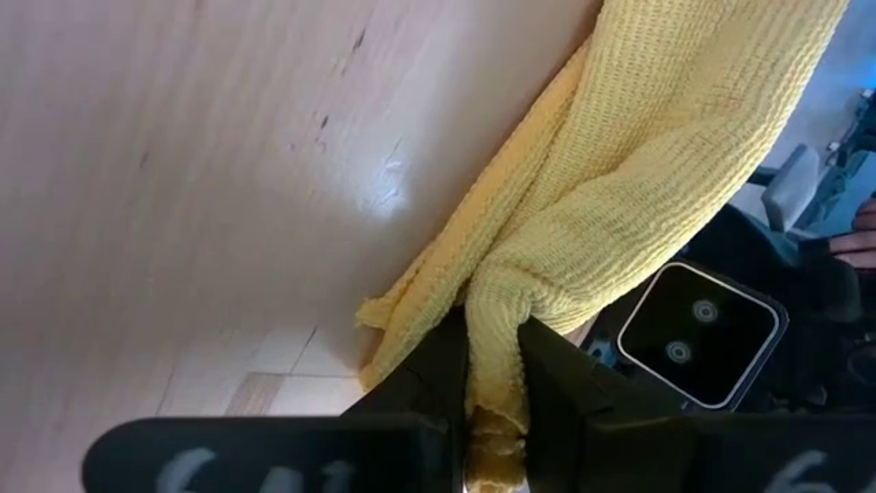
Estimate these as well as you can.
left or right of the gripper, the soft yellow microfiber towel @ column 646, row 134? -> right
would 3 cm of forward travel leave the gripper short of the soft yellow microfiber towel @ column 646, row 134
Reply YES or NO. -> NO
